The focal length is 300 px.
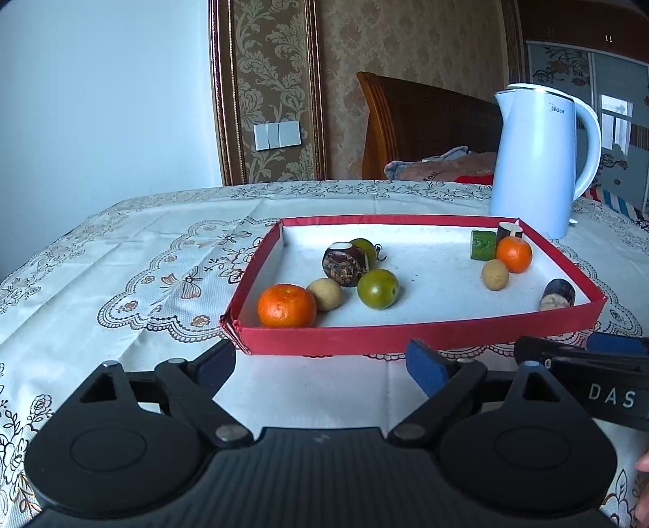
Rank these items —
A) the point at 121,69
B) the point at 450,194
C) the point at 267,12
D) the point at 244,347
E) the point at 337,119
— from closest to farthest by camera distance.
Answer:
the point at 244,347 → the point at 450,194 → the point at 121,69 → the point at 267,12 → the point at 337,119

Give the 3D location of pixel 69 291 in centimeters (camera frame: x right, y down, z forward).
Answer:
(-34.1, 2.8, 30.7)

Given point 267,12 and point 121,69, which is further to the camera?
point 267,12

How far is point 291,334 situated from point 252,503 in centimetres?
15.9

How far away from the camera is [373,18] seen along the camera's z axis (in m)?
1.05

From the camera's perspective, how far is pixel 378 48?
1142 mm

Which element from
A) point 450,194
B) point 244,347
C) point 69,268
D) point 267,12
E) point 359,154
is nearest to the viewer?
point 244,347

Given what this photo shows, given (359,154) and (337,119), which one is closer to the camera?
(337,119)

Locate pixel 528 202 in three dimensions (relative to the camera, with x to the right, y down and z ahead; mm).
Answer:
(318, -103, 376)

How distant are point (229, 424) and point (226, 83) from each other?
3.318 feet

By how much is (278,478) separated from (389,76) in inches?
62.34

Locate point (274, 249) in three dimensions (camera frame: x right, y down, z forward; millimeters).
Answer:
(-51, -23, 335)

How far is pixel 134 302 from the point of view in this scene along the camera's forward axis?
0.28 metres

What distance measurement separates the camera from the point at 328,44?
996 millimetres

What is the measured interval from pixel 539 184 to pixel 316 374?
1.376 feet

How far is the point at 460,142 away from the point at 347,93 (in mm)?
803

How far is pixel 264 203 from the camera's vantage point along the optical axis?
1.773 ft

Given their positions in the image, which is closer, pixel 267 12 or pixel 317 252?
pixel 317 252

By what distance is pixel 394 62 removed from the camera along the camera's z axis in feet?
4.03

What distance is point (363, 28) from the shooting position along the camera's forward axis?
1.05m

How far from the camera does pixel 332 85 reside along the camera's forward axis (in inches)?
42.99

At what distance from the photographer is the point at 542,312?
0.18m

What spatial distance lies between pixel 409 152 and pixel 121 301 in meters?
1.31
